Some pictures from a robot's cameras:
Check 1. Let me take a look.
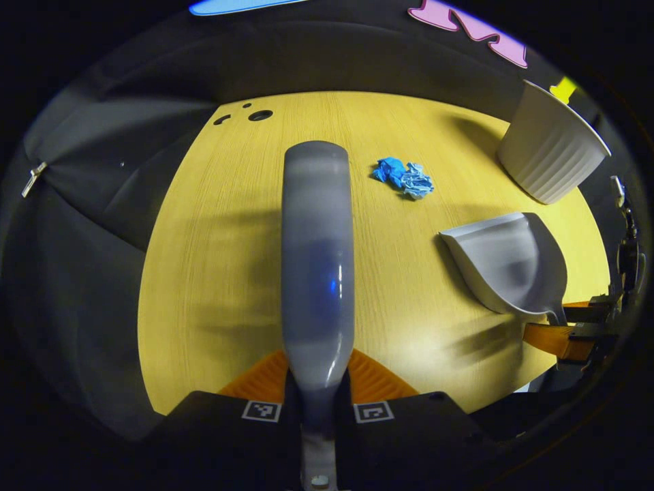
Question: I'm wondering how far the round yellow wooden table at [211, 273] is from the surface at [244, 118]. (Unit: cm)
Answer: 39.4 centimeters

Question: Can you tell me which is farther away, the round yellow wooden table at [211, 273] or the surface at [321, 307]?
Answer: The round yellow wooden table at [211, 273]

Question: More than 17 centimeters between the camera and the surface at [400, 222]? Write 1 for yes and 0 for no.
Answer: 1

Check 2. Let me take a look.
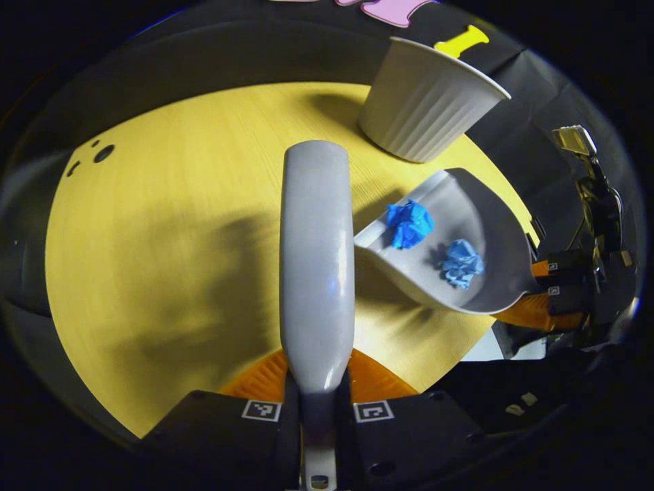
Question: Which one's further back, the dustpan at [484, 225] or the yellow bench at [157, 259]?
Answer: The dustpan

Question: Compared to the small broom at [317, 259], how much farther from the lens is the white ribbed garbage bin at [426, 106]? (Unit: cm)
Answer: 12.3 centimeters

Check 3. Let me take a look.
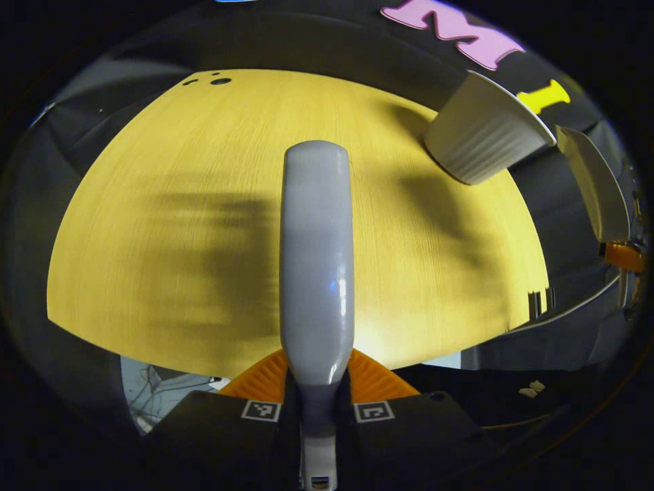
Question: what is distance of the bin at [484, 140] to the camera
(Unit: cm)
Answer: 26.3 centimeters

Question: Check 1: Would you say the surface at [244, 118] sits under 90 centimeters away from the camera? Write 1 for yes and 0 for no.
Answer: 1

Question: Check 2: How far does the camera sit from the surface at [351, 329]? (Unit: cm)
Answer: 9.9 centimeters

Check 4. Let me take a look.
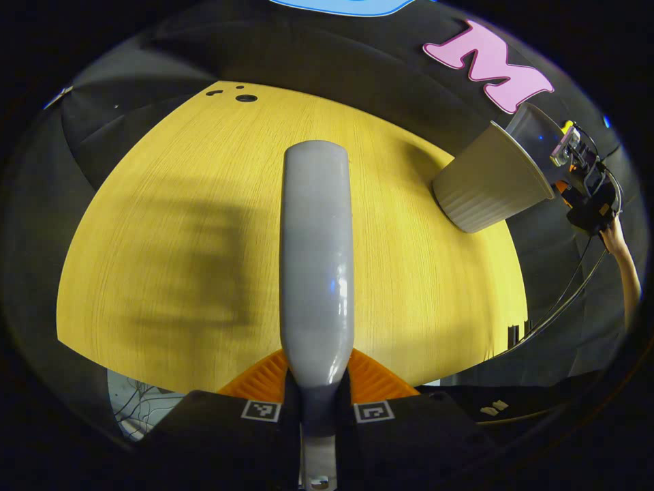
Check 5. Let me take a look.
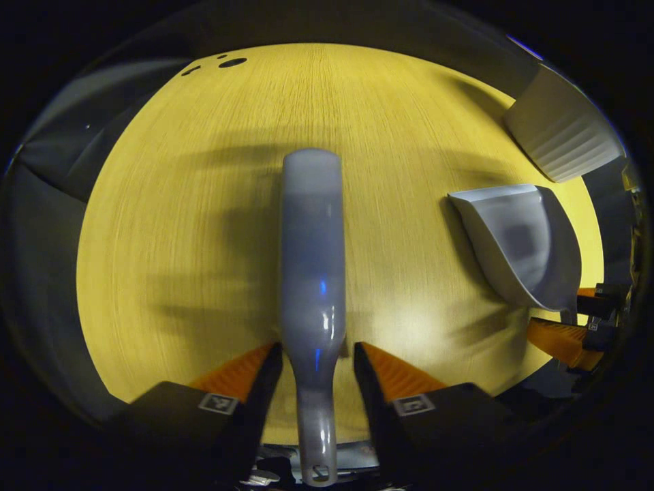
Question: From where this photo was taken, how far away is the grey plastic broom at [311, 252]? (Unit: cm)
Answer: 11.2 centimeters

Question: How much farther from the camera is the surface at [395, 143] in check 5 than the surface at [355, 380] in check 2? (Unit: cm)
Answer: 10.4 centimeters

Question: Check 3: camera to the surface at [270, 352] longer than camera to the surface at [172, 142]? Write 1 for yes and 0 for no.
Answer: 0

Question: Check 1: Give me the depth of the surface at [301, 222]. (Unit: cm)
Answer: 10.5 centimeters

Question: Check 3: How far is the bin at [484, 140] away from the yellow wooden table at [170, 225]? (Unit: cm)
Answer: 48.7 centimeters

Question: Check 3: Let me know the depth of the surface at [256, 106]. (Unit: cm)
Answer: 29.4 centimeters

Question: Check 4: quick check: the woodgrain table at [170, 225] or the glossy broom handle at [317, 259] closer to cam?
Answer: The glossy broom handle

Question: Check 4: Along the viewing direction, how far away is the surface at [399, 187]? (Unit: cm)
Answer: 41.4 centimeters

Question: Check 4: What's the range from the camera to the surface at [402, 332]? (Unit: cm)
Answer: 27.9 centimeters

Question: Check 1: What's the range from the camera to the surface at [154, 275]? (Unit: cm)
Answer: 21.9 centimeters

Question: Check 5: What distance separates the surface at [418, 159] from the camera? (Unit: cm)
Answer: 18.8 centimeters

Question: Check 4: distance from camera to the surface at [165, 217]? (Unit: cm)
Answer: 21.6 centimeters

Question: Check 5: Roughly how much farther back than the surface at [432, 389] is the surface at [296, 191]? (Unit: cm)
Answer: 4.6 centimeters

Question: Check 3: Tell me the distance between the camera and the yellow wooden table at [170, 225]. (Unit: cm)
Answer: 19.2 centimeters

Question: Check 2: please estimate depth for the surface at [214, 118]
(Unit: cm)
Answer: 29.7 centimeters

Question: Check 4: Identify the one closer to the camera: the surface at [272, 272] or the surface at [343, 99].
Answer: The surface at [272, 272]

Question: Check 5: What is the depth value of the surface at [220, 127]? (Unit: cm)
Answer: 18.0 centimeters

